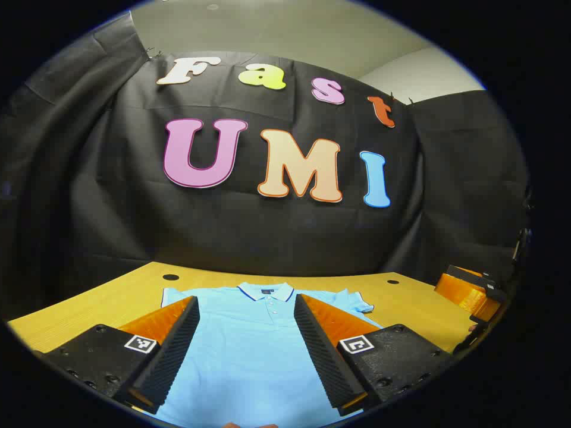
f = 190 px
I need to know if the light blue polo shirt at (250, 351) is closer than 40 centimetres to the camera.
yes
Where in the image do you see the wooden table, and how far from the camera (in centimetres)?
(107, 303), 21 centimetres
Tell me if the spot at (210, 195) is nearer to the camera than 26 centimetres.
no
